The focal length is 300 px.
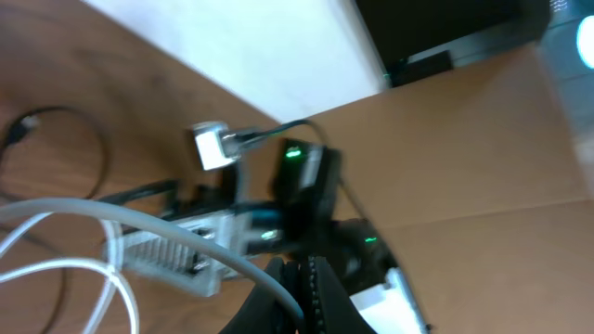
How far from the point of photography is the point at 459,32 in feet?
2.724

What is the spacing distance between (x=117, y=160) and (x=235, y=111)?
39.4 cm

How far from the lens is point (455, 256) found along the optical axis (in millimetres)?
778

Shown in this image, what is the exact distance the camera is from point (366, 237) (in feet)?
0.973

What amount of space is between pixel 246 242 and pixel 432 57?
855mm

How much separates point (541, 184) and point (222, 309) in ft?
2.591

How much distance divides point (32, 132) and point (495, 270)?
3.115ft

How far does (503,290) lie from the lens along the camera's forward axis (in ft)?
2.354

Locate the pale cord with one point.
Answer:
(139,223)

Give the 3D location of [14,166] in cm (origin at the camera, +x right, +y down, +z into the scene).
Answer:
(-35.7, -0.1, 37.4)

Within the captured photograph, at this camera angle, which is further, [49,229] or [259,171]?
[259,171]

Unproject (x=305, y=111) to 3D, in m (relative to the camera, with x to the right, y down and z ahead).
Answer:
(0.022, -0.190, 1.027)

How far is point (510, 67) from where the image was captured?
77.1cm

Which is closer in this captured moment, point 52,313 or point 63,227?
point 52,313

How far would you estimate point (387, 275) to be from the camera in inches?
10.97

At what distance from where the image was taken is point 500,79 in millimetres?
779

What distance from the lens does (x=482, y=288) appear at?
0.739 metres

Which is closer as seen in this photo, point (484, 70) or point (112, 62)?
point (112, 62)
